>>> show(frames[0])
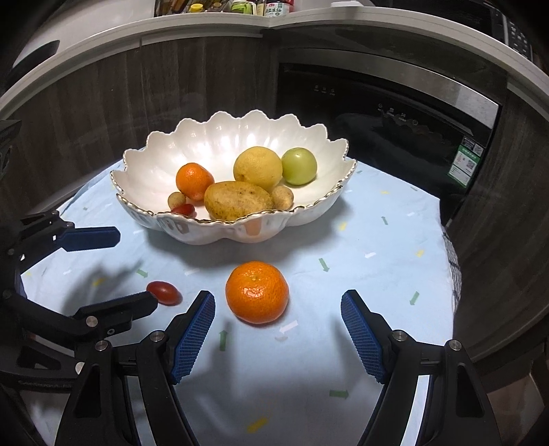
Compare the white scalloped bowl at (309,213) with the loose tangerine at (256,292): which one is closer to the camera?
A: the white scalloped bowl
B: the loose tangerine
B
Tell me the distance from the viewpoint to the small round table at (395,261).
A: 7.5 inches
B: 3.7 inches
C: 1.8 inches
A
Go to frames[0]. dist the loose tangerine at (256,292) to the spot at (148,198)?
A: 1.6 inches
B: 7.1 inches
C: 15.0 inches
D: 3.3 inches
B
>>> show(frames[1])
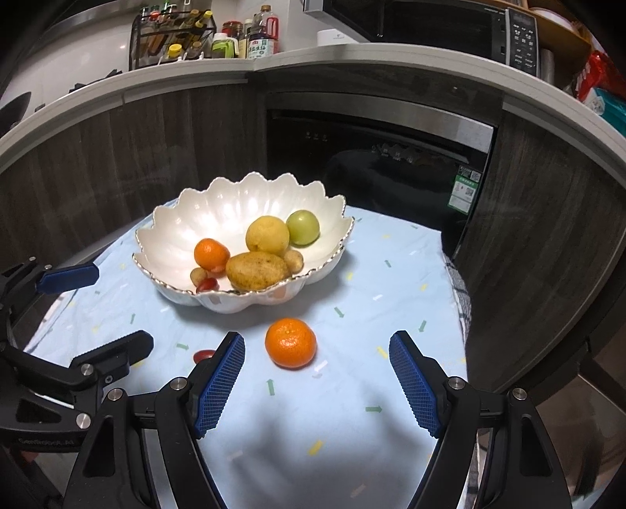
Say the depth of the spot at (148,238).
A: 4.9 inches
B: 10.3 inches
B
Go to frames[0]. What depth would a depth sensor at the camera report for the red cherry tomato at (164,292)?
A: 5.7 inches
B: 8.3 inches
A
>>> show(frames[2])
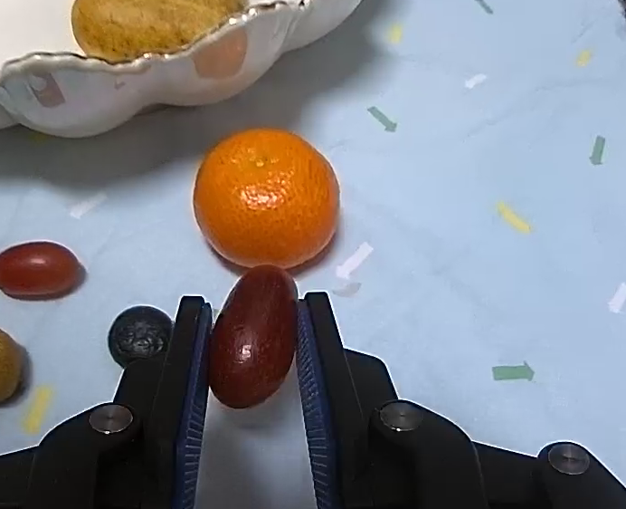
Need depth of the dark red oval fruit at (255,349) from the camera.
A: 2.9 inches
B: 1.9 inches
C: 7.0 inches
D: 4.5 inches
D
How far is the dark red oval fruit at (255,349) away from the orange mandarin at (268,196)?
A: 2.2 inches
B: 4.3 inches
A
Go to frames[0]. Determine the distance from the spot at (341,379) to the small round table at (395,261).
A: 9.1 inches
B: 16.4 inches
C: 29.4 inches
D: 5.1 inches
D
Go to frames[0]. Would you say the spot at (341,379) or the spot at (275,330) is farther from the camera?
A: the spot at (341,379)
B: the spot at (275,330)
B
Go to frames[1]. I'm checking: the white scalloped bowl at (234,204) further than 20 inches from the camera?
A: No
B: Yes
A
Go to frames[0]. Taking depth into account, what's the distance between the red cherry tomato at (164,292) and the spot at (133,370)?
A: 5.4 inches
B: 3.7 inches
B
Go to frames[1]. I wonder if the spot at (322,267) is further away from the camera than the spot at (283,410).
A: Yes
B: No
A
